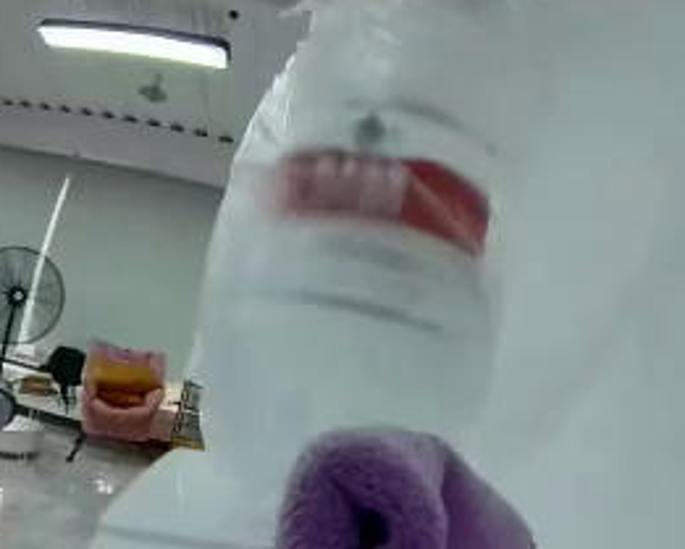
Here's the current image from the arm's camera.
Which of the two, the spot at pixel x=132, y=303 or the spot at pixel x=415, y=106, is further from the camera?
The spot at pixel x=132, y=303.
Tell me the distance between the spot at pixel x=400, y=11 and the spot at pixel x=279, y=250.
~22 centimetres.
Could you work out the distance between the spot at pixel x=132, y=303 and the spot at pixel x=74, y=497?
~193 centimetres.
